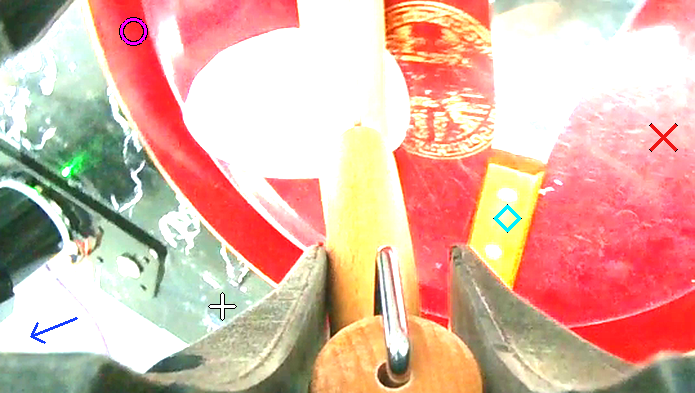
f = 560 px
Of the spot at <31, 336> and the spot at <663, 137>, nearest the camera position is the spot at <663, 137>.
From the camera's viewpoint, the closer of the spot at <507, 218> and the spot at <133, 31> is the spot at <507, 218>.
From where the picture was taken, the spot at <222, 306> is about 0.422 meters away.
